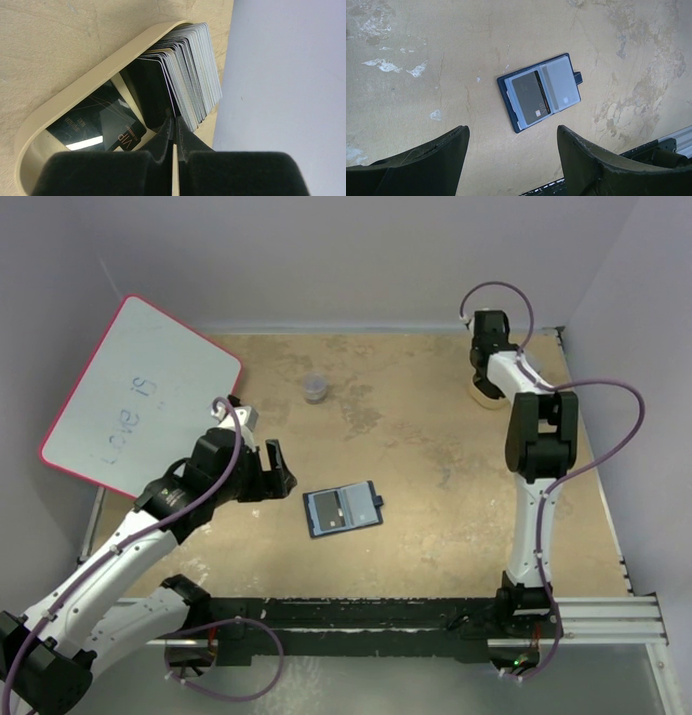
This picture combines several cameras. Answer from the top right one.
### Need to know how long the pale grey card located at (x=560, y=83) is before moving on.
3.6 inches or so.

